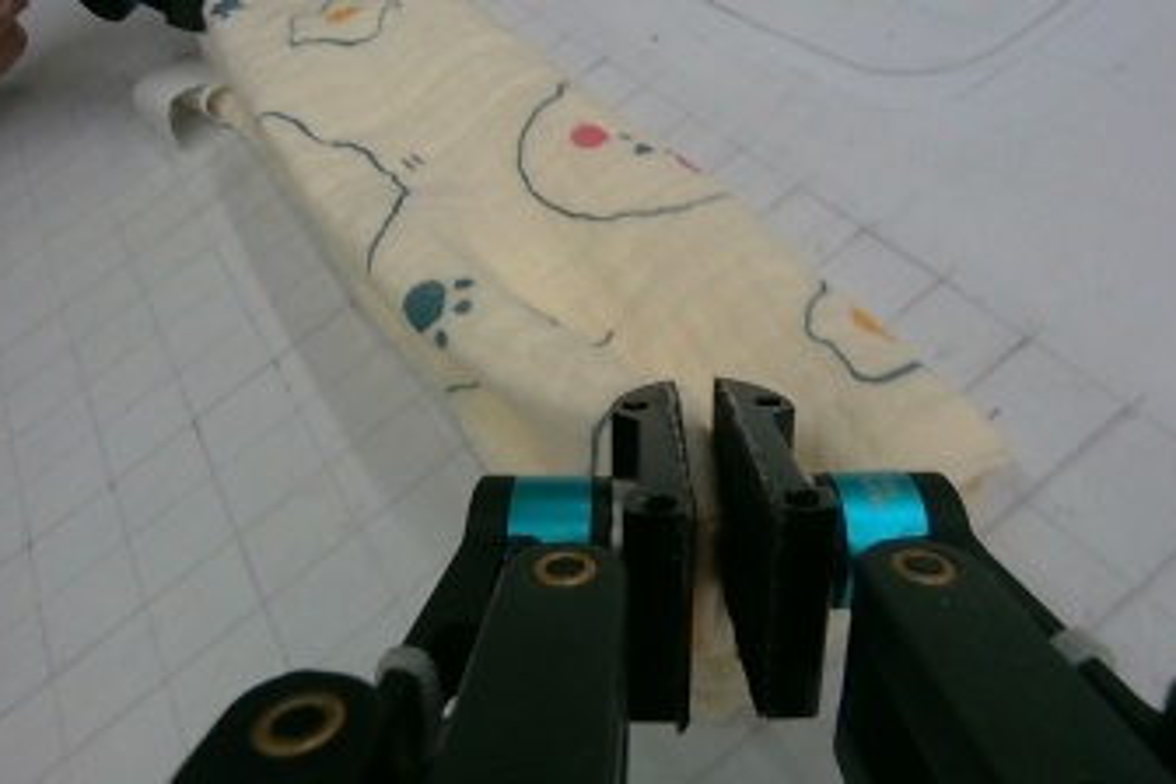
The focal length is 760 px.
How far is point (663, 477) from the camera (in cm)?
8.2
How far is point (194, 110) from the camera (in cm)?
26.3
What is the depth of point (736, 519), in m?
0.090
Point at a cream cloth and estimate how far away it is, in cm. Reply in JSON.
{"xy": [568, 271], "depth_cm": 15.3}
